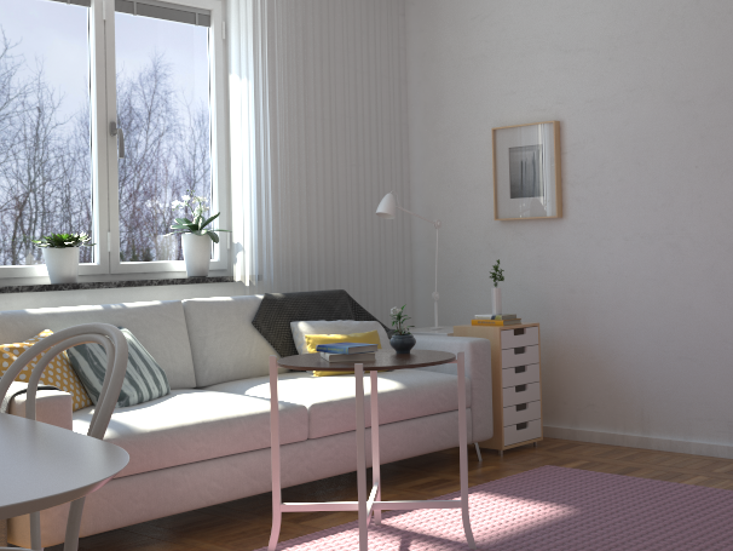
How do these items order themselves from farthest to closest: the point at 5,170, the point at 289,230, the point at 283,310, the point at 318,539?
the point at 289,230, the point at 283,310, the point at 5,170, the point at 318,539

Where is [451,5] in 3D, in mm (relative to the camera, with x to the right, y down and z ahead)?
(503, -1593, 6254)

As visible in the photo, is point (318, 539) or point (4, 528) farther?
point (318, 539)

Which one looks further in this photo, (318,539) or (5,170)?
(5,170)

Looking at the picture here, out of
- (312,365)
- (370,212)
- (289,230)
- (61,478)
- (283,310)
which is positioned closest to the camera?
(61,478)

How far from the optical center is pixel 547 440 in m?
5.78

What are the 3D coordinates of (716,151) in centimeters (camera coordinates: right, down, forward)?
(170, -60, 512)

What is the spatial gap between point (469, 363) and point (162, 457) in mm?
1783

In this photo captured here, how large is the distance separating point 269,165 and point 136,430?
83.4 inches

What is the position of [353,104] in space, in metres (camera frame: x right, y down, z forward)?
(-0.07, -0.97, 6.07)

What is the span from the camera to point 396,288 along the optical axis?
6337 mm

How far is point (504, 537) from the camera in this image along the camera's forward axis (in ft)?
12.6

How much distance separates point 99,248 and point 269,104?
117cm

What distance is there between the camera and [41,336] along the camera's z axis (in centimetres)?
436

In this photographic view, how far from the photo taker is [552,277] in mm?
5826

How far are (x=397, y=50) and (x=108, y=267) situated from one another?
220 cm

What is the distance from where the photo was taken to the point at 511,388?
5433mm

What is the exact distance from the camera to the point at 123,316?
15.5 ft

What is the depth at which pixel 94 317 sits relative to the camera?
4610 mm

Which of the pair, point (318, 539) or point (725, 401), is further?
point (725, 401)

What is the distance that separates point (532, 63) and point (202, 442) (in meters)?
2.98

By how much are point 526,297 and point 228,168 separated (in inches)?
70.4

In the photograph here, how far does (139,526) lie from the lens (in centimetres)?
426
